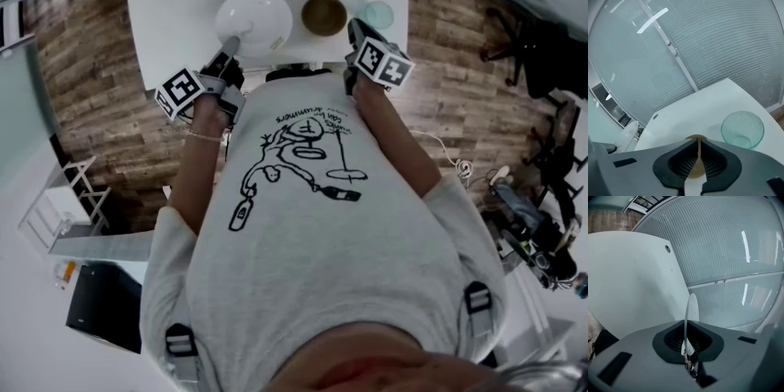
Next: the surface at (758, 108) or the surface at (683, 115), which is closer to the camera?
surface at (758, 108)
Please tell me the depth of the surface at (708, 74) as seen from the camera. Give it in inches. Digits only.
22.0
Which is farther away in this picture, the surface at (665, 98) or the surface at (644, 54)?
surface at (665, 98)
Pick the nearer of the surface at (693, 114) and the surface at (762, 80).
surface at (693, 114)
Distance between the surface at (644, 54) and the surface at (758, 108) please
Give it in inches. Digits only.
33.2
